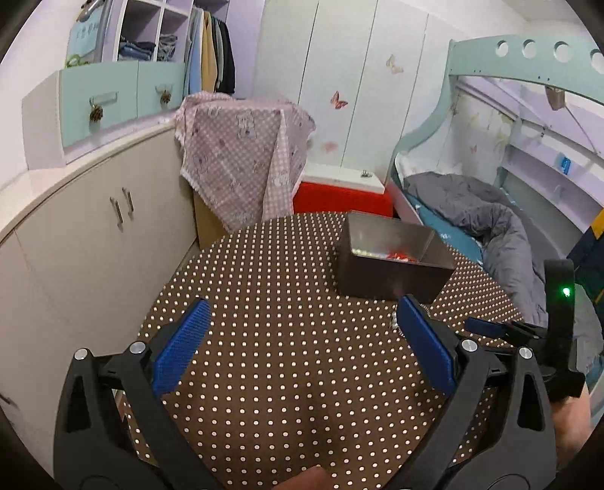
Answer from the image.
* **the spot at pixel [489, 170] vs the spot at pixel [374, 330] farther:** The spot at pixel [489, 170].
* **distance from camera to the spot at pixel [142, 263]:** 72.5 cm.
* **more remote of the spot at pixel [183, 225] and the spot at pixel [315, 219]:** The spot at pixel [183, 225].
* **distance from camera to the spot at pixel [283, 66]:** 127.7 cm.
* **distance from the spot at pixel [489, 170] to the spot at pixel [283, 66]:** 190.8 cm.
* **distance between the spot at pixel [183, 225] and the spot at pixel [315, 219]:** 90.7 cm.
